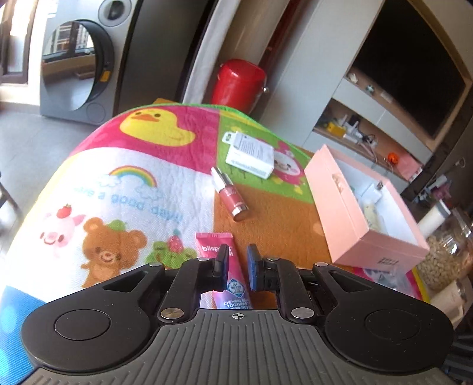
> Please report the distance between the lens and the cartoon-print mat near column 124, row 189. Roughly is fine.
20 centimetres.
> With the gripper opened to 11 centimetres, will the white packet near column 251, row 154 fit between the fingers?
Yes.
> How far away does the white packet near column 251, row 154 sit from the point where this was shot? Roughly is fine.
31 centimetres.
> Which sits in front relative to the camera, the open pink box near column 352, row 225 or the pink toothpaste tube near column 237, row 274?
The pink toothpaste tube.
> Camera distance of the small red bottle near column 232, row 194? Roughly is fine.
24 centimetres.
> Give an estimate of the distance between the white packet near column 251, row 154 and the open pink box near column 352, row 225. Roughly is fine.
17 centimetres.
